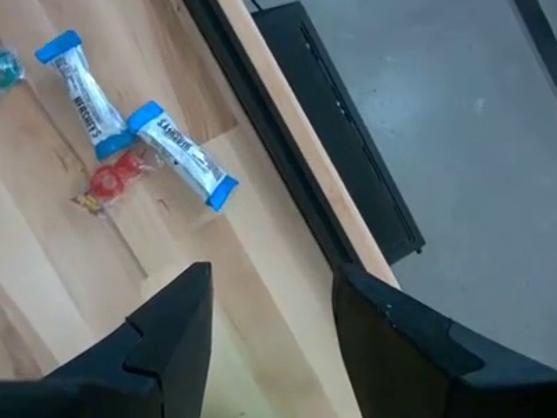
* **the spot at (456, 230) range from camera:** 52.1 in
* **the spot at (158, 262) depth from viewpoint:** 13.4 in
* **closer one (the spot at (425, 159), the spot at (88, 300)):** the spot at (88, 300)
